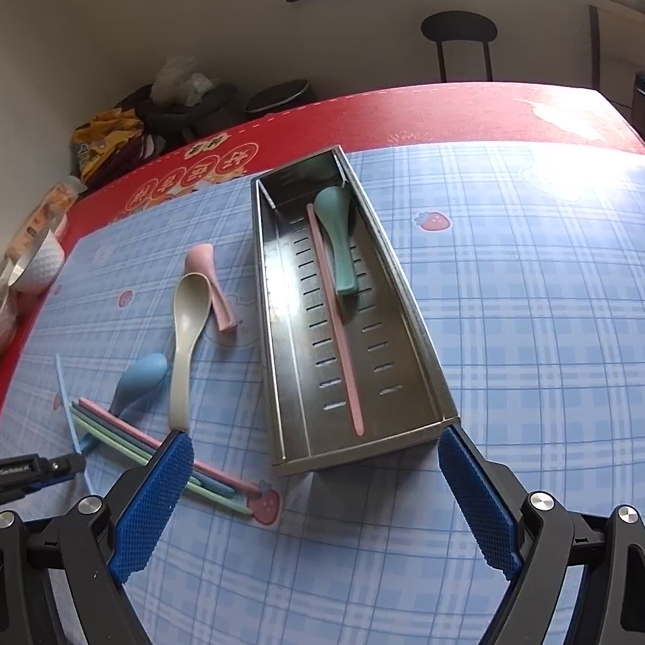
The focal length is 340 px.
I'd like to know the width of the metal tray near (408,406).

9.4 centimeters.

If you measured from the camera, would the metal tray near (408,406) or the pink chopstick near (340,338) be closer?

The metal tray.

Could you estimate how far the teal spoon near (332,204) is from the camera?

28.3 centimeters.

